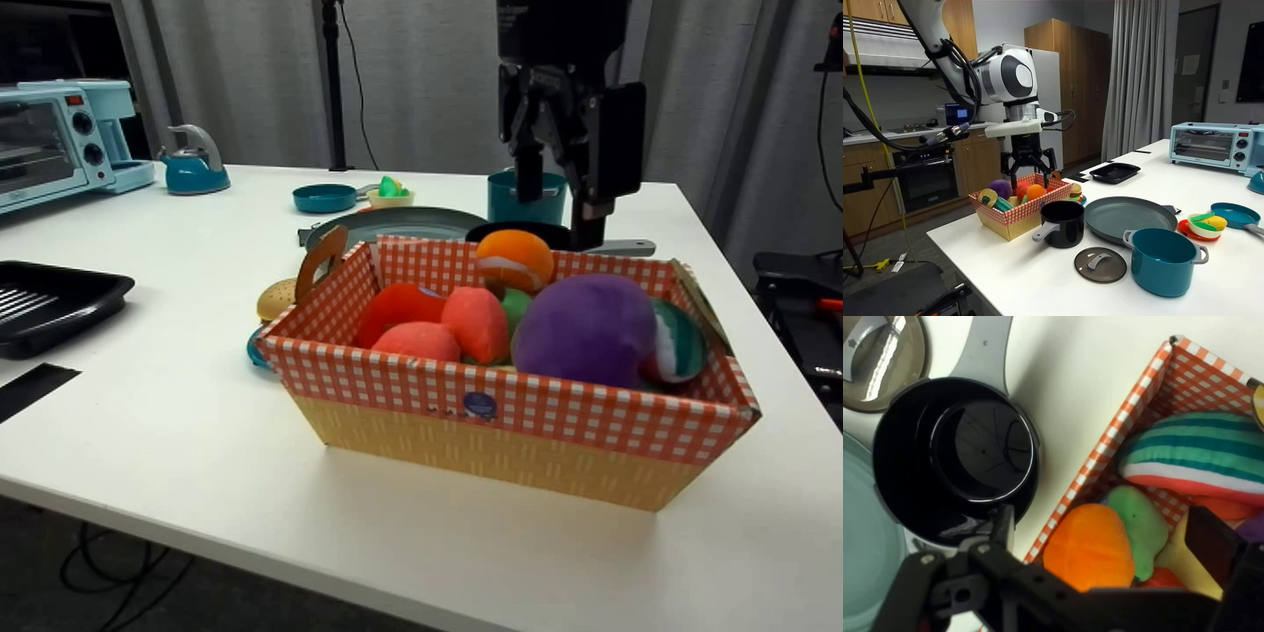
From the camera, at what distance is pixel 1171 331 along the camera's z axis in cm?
26.3

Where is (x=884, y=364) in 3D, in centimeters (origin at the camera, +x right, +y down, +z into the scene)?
(-14.9, -9.6, 27.6)

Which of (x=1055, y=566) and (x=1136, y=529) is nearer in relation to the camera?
(x=1055, y=566)

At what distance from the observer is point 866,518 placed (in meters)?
0.305

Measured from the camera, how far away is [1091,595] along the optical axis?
0.307 ft

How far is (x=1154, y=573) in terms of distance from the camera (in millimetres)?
224

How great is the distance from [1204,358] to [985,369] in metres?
0.127

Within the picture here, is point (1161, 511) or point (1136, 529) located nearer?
point (1136, 529)

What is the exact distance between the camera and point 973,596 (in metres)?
0.115

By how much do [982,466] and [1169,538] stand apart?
0.170 m

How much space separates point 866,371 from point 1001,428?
0.130m

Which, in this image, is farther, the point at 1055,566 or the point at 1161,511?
the point at 1161,511

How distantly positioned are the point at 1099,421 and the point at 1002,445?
87 millimetres

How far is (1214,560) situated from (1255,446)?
80 mm

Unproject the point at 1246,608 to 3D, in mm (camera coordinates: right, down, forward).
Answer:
(47, 33, 82)

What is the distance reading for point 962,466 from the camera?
0.285 metres

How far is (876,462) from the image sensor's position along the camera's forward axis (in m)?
0.213

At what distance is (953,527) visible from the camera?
0.794 feet

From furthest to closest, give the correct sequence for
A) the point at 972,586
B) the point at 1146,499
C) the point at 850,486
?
1. the point at 850,486
2. the point at 1146,499
3. the point at 972,586

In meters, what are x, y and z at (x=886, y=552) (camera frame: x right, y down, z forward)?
(-0.164, 0.077, 0.309)

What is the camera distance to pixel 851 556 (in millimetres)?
313

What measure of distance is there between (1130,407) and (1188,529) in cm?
7.1

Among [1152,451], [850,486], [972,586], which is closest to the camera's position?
[972,586]
